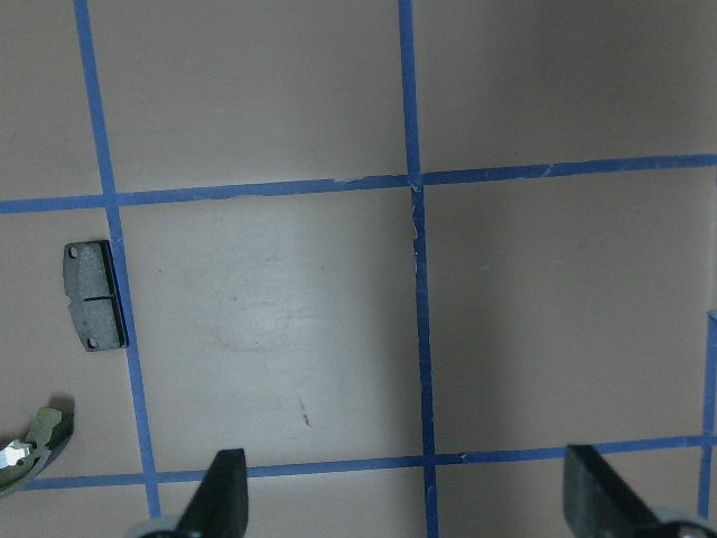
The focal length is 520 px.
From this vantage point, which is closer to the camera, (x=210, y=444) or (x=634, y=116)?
(x=634, y=116)

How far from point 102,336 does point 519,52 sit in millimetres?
395

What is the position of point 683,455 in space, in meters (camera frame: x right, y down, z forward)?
(0.280, 0.160, 0.449)

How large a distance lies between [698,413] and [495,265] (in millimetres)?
221

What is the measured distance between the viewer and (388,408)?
44.1 cm

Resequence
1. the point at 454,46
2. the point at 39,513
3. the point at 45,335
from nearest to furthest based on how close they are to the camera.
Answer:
the point at 454,46, the point at 45,335, the point at 39,513

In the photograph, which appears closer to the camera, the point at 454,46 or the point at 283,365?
the point at 454,46

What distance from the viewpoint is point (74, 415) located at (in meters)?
0.44

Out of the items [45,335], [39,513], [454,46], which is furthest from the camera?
[39,513]

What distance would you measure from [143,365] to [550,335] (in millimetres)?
339

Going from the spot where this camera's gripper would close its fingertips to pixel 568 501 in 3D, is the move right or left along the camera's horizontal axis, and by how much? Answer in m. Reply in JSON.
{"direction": "right", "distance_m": 0.044}

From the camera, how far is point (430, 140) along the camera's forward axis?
403 mm

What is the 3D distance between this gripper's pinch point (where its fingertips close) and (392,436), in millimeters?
297

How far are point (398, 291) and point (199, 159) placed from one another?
18.8cm

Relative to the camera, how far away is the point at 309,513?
1.498ft

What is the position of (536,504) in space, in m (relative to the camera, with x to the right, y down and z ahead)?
(0.154, 0.206, 0.457)

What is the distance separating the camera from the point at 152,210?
0.41 meters

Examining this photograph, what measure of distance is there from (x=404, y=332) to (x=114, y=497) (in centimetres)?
29.2

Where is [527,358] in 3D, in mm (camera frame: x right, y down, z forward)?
(138, 73, 434)

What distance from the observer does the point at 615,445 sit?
1.467ft

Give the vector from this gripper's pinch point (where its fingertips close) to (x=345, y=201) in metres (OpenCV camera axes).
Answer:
(-0.025, -0.113, 0.250)

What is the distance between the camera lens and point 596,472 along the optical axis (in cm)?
12.6

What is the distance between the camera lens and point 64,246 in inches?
16.31

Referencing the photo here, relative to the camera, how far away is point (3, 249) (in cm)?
41.5

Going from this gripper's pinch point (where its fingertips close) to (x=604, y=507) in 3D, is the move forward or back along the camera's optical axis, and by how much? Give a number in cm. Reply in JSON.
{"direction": "back", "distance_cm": 4.1}

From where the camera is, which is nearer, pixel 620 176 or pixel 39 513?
pixel 620 176

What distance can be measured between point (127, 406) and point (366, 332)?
0.696ft
